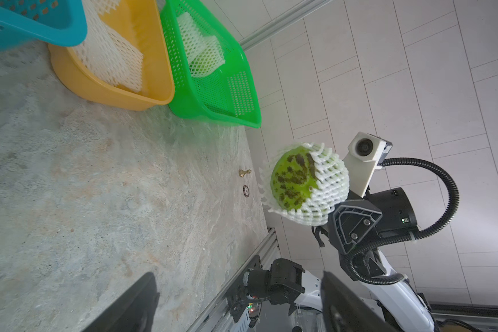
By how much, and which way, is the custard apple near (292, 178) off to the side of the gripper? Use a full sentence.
The off-center distance of the custard apple near (292, 178) from the gripper centerline is 2.1 in right.

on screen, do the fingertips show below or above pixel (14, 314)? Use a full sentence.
In the frame, the fingertips are above pixel (14, 314).

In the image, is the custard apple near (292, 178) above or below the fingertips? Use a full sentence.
In the image, the custard apple near (292, 178) is above the fingertips.

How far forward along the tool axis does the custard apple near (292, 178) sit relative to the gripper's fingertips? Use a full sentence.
To be level with the custard apple near (292, 178), the gripper must still advance 4.3 in.

